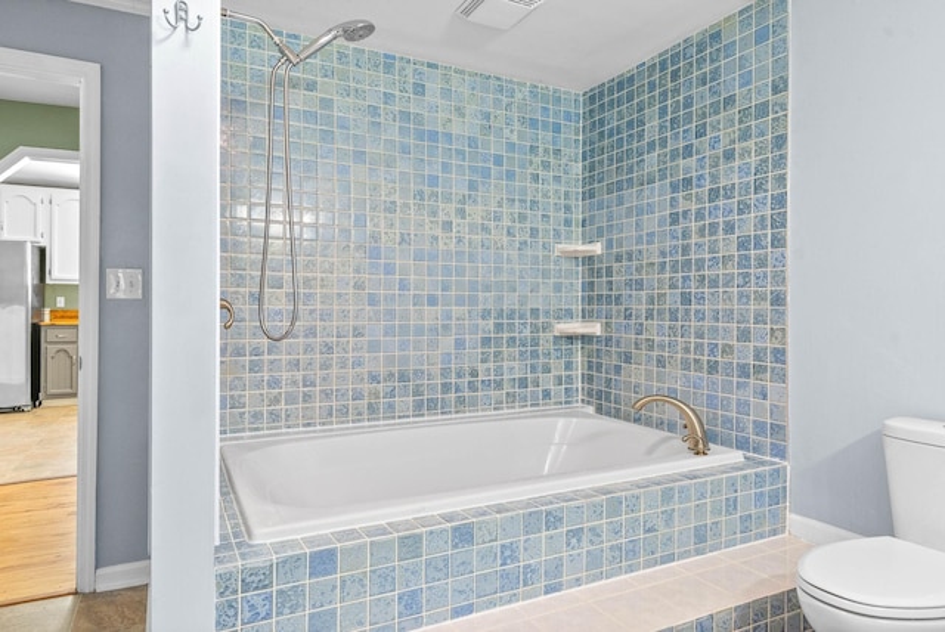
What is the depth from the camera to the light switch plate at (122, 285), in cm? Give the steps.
Edges: (105, 283), (143, 283)
Physical span across the view ≈ 14.8 cm
Apparent span = 143 − 105 = 38 px
Focal length ≈ 590 px
Depth = focal length × physical span / apparent span = 590 × 14.8 / 38 = 229.8 cm
